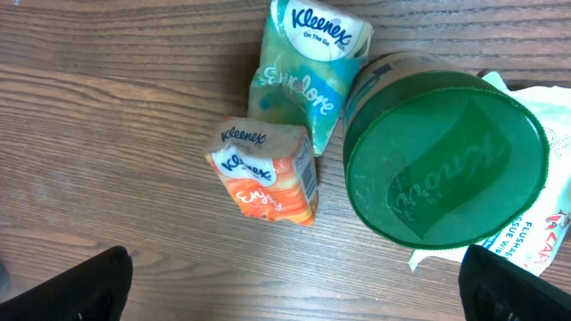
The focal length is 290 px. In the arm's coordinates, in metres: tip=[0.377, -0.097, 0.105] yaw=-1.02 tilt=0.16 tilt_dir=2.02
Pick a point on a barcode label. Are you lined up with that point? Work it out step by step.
Barcode label: pixel (304, 164)
Spot straight below the gripper: (306, 170)
Error right in the image: about -0.001 m
Error up in the image: about 0.002 m
Image right, in the arm's axes = (cos(yaw), sin(yaw)) = (cos(-1.02), sin(-1.02)) = (0.523, -0.852)
Image up, in the arm's axes = (-sin(yaw), cos(yaw)) = (0.852, 0.523)
Move = error right * image right + error up * image up = -0.001 * (0.523, -0.852) + 0.002 * (0.852, 0.523) = (0.001, 0.002) m
Goal = tip + move = (0.377, -0.097) + (0.001, 0.002) = (0.378, -0.095) m
Distance to move = sqrt(0.001^2 + 0.002^2) = 0.002 m
Lined up (within 0.02 m)? 0.002 < 0.02, so yes
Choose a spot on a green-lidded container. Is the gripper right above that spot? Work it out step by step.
Green-lidded container: pixel (447, 145)
Spot straight below the gripper: (306, 170)
Error right in the image: about 0.049 m
Error up in the image: about 0.037 m
Image right, in the arm's axes = (cos(yaw), sin(yaw)) = (cos(-1.02), sin(-1.02)) = (0.523, -0.852)
Image up, in the arm's axes = (-sin(yaw), cos(yaw)) = (0.852, 0.523)
Move = error right * image right + error up * image up = 0.049 * (0.523, -0.852) + 0.037 * (0.852, 0.523) = (0.057, -0.022) m
Goal = tip + move = (0.377, -0.097) + (0.057, -0.022) = (0.434, -0.119) m
Distance to move = sqrt(0.057^2 + (-0.022)^2) = 0.061 m
Lined up (within 0.02 m)? 0.061 >= 0.02, so no
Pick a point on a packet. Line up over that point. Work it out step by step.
Packet: pixel (316, 43)
Spot straight below the gripper: (306, 170)
Error right in the image: about 0.001 m
Error up in the image: about 0.063 m
Image right, in the arm's axes = (cos(yaw), sin(yaw)) = (cos(-1.02), sin(-1.02)) = (0.523, -0.852)
Image up, in the arm's axes = (-sin(yaw), cos(yaw)) = (0.852, 0.523)
Move = error right * image right + error up * image up = 0.001 * (0.523, -0.852) + 0.063 * (0.852, 0.523) = (0.054, 0.032) m
Goal = tip + move = (0.377, -0.097) + (0.054, 0.032) = (0.431, -0.065) m
Distance to move = sqrt(0.054^2 + 0.032^2) = 0.063 m
Already lined up (within 0.02 m)? 0.063 >= 0.02, so no
